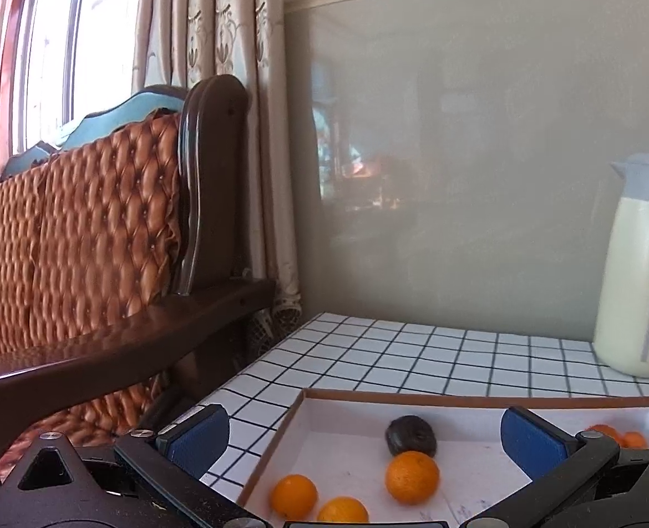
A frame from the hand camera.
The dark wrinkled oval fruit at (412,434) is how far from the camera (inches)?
11.8 inches.
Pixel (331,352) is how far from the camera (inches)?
21.4 inches.
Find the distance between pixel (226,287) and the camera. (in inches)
23.9 inches.
